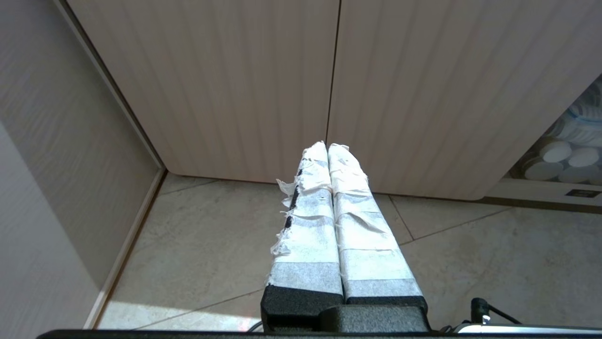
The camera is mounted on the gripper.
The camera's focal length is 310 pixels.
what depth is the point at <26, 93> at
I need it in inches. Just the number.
18.4
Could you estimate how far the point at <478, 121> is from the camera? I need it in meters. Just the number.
0.575
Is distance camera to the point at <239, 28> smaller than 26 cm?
No
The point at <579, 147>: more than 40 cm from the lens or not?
Yes
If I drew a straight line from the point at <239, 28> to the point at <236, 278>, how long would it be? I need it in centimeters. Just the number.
53.6
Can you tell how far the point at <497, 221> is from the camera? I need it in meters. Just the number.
0.816
